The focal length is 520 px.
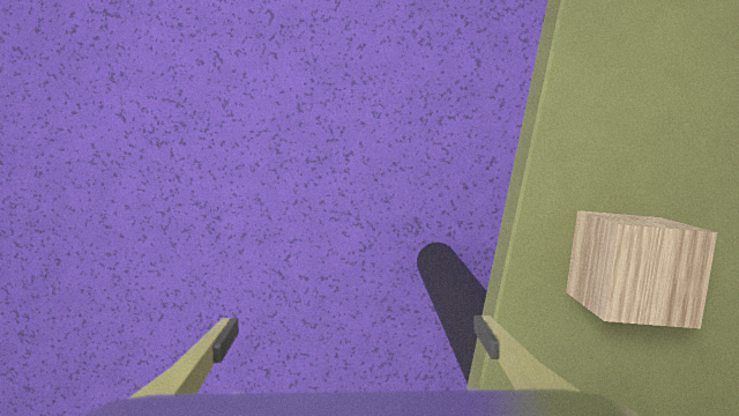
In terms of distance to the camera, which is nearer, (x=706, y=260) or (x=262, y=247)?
(x=706, y=260)

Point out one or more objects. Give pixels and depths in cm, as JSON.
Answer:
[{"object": "block", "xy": [641, 268], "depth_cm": 28.2}]

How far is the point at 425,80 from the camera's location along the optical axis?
1109 mm

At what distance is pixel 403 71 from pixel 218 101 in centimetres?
39.7

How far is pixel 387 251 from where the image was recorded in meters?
1.157

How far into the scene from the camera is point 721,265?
33.8 cm

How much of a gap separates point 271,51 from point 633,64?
89.2 centimetres

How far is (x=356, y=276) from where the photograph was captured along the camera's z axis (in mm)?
1163

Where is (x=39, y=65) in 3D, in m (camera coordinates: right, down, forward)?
(-0.689, -0.298, 1.093)

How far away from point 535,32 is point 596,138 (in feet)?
2.837

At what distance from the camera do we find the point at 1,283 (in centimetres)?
115.3

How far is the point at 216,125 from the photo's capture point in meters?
1.115

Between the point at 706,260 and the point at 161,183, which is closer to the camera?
the point at 706,260

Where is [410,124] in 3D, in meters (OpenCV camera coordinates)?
(0.088, -0.179, 1.121)

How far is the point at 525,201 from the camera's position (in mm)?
330

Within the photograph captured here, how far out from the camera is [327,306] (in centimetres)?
117.2

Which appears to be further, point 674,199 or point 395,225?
point 395,225

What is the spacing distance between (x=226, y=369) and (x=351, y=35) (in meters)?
0.787
